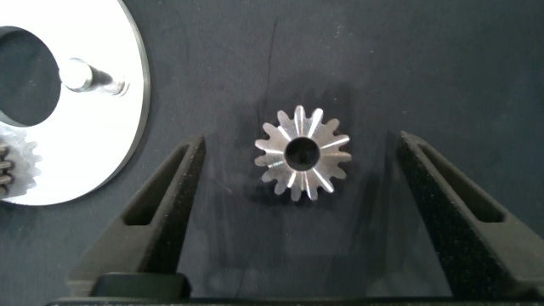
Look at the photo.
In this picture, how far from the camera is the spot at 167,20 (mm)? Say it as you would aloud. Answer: one hundred forty millimetres
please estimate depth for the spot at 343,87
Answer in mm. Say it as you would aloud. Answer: one hundred thirty-eight millimetres
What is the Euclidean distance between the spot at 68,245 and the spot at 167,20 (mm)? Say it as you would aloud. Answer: one hundred forty-three millimetres
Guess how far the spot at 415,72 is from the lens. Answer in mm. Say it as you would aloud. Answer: one hundred thirty-four millimetres
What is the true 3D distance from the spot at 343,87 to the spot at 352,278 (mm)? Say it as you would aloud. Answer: one hundred four millimetres
